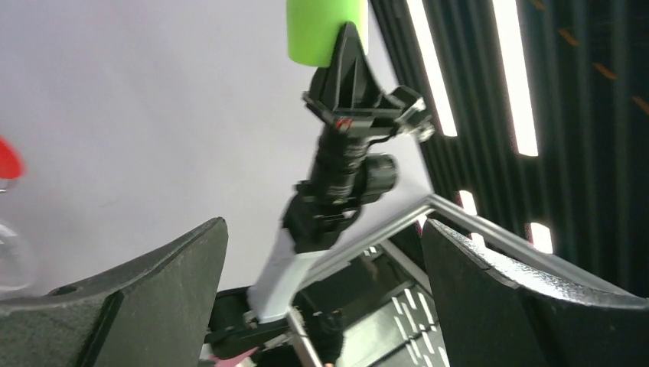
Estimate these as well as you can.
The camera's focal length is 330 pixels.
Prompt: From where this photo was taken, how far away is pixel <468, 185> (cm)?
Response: 288 centimetres

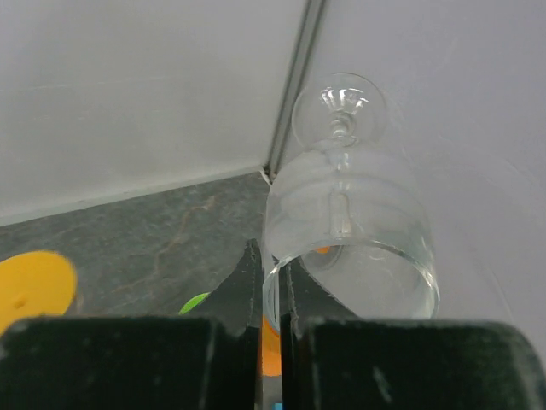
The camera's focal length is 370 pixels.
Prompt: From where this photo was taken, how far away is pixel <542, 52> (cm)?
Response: 32 centimetres

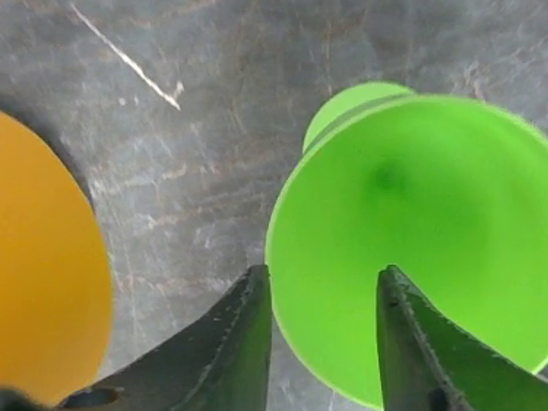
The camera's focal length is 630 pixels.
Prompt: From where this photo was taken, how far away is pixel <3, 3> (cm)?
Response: 31 centimetres

